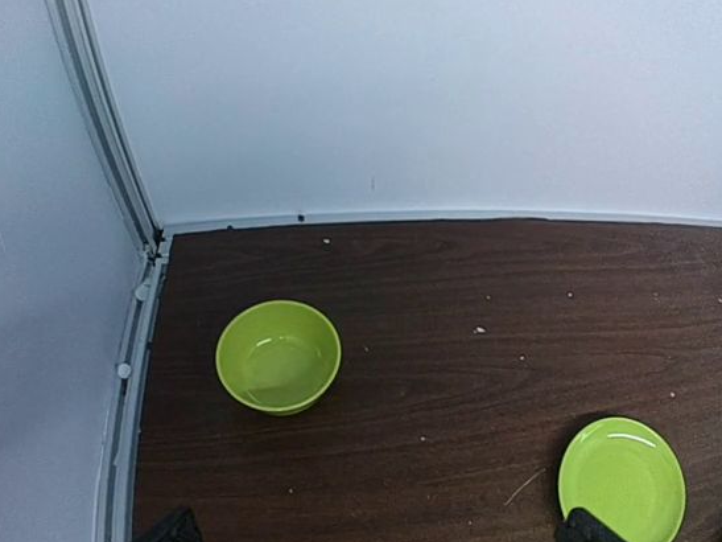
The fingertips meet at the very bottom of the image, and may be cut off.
1. left or right of the jaws: the green plate at (621, 469)
right
2. Left/right offset of the green bowl at (277, 354) with respect to the end effector (centimetres)? Use signs: + is right.
-10.1
3. How far from the camera would you say the green bowl at (277, 354) is (centimetres)?
43.1
4. Going 10 centimeters along the direction the fingers point: short of the green plate at (621, 469) still?
Yes
